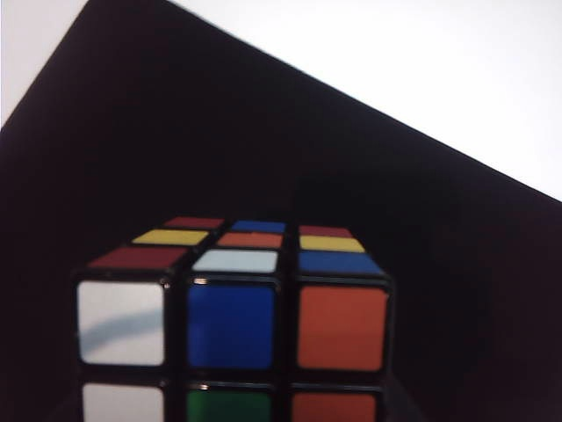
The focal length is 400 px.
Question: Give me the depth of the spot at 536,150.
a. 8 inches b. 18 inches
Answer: a

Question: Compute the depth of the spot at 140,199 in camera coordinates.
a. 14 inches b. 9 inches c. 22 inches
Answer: b

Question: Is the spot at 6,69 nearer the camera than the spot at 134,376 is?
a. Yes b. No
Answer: b

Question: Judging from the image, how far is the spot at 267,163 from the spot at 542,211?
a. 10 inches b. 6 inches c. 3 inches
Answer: b

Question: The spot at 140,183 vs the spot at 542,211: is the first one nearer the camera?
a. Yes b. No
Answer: b

